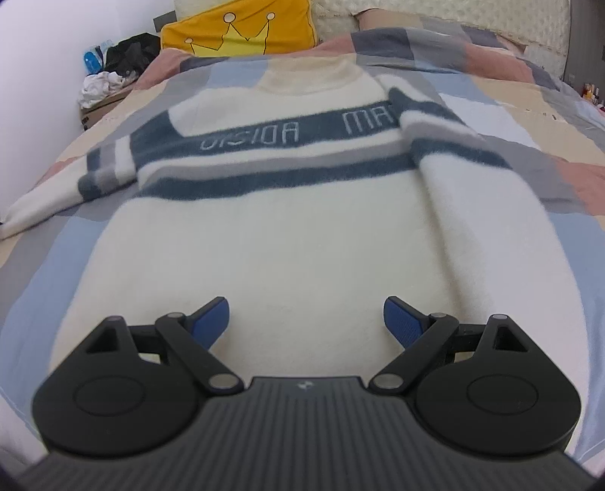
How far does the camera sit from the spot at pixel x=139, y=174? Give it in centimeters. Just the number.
32.1

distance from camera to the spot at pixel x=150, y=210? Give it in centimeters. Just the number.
24.5

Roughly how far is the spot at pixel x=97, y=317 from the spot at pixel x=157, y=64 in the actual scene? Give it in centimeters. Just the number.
94.5

